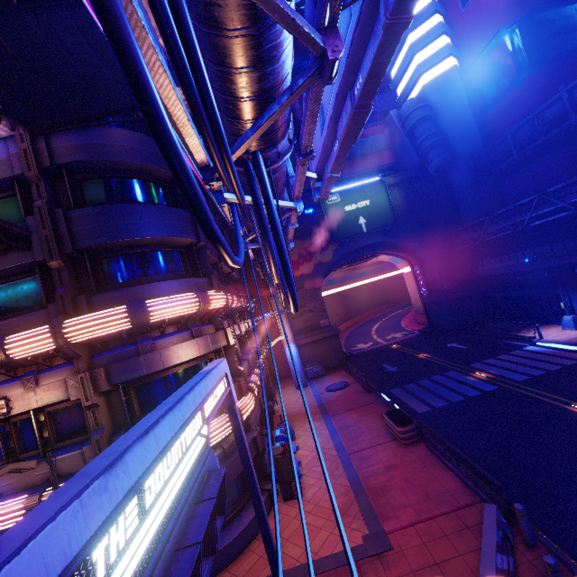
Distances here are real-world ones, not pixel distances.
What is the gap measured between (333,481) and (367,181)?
28489 mm

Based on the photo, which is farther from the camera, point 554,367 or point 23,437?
point 554,367

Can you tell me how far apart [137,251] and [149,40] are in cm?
917

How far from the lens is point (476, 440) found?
12.9 meters

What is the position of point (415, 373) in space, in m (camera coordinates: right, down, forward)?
(10.13, 6.81, 23.06)

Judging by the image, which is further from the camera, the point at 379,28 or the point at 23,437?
the point at 23,437

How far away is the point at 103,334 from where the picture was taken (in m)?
9.18

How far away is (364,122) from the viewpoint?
4734mm

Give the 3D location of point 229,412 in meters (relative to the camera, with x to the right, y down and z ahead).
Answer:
(-1.24, 2.61, 6.08)

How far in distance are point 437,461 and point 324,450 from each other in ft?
18.5

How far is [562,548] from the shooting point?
7582 millimetres

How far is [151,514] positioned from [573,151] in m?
34.1

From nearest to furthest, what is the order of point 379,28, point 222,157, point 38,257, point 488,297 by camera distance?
point 222,157
point 379,28
point 38,257
point 488,297

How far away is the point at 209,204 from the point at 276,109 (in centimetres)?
2098

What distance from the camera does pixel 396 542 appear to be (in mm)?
8906

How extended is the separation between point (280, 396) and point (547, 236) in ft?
104

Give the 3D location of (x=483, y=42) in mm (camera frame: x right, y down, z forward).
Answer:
(18796, -23657, 27781)

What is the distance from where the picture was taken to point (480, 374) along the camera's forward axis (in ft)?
63.4

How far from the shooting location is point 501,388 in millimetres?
16797

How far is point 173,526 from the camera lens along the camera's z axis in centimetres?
257

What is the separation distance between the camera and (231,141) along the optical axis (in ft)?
17.2

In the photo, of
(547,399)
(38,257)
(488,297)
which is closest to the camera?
(38,257)
